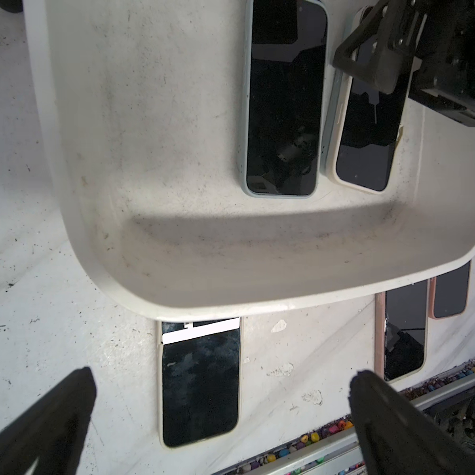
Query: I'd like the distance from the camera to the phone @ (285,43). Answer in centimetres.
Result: 22.6 cm
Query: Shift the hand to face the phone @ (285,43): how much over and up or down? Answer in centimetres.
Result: right by 5.1 cm, then up by 12.1 cm
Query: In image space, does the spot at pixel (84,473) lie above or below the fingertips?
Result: below
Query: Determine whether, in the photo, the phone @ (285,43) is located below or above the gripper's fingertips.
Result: above
